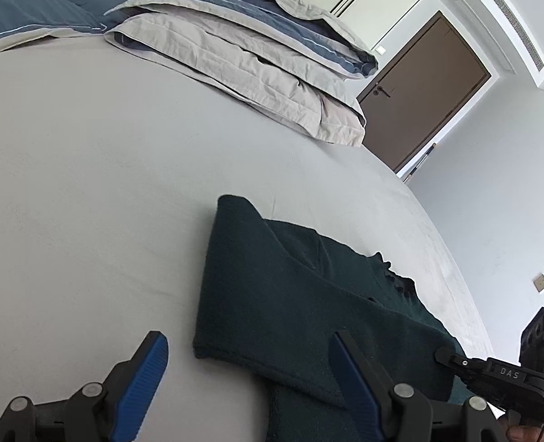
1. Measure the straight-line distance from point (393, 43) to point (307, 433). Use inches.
roughly 118.8 inches
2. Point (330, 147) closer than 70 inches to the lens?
yes
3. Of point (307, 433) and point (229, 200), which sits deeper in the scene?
point (229, 200)
